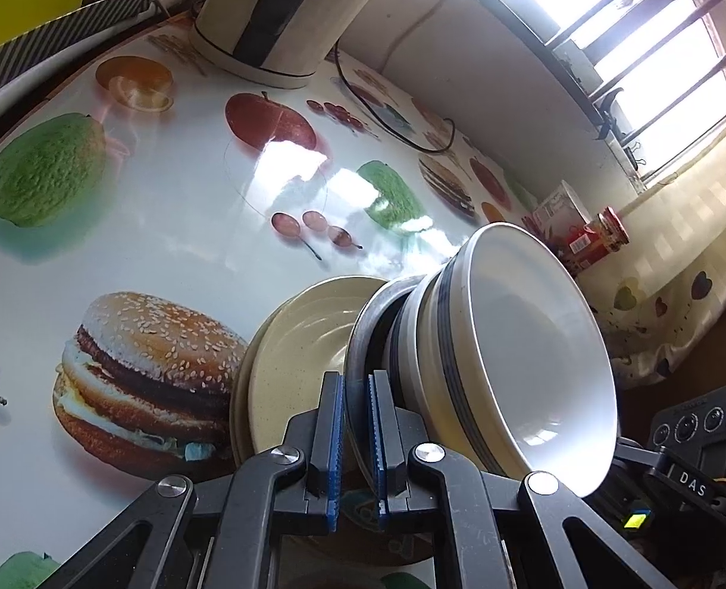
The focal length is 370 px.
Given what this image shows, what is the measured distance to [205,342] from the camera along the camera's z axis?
161 millimetres

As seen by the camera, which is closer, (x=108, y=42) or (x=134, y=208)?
(x=134, y=208)

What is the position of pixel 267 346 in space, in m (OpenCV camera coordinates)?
(-0.039, 0.022, 0.146)

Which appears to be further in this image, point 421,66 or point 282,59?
point 421,66

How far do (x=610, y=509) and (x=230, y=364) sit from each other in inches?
10.30

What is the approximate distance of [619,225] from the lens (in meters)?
0.44

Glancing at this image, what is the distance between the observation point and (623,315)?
626 mm

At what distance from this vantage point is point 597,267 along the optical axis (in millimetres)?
647

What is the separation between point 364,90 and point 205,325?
38.6cm

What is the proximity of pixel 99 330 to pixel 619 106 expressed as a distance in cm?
89.9

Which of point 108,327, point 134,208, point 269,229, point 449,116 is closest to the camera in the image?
point 108,327

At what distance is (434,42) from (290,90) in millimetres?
305

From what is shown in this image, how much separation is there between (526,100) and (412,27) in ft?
0.77

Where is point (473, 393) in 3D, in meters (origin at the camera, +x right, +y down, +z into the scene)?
(0.030, 0.027, 0.094)

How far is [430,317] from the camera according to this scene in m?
0.11

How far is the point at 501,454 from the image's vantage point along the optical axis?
0.09 metres

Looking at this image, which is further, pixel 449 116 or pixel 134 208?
pixel 449 116

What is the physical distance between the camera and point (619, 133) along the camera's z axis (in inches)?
22.78

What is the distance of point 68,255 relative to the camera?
0.13 metres

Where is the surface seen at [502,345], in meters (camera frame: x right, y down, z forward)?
(0.062, 0.023, 0.154)

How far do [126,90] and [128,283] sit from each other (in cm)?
15.7

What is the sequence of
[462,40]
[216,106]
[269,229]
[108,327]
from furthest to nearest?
[462,40]
[216,106]
[269,229]
[108,327]

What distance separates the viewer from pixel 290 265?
8.43 inches
